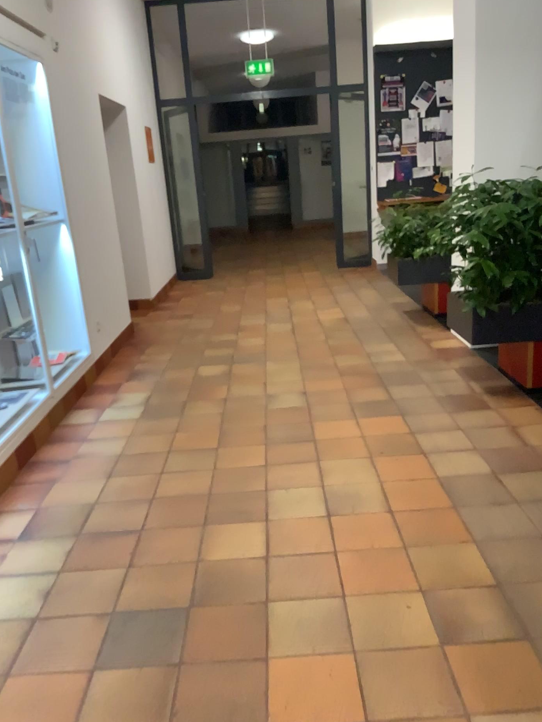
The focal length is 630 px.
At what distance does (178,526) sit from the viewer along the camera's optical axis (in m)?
2.51

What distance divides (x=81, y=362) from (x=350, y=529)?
2.71 meters

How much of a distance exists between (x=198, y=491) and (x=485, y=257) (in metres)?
2.02

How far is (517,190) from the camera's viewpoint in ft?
11.5

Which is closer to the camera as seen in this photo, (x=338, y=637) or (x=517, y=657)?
(x=517, y=657)

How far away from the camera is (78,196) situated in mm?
4787

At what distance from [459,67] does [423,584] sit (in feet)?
11.3

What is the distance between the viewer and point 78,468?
10.1ft

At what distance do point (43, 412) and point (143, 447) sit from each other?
0.73 metres

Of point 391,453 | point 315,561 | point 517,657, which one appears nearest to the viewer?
point 517,657

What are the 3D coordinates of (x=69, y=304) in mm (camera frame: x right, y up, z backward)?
(-1439, 406, -4469)

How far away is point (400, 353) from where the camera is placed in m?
4.47

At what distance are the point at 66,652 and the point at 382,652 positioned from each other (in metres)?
0.94

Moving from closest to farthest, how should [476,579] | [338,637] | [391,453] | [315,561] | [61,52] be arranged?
[338,637], [476,579], [315,561], [391,453], [61,52]

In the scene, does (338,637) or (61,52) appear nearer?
(338,637)

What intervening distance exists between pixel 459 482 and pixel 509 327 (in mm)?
1290

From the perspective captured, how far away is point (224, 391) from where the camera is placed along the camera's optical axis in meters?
4.00

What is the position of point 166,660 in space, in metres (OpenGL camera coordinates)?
(-0.30, -0.87, -1.82)

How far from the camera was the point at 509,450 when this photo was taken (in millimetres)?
2914

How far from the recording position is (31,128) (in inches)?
157

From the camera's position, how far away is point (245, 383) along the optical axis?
414cm

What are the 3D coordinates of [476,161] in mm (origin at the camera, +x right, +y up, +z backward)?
(1381, 1345, -4183)

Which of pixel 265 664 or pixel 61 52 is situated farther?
pixel 61 52
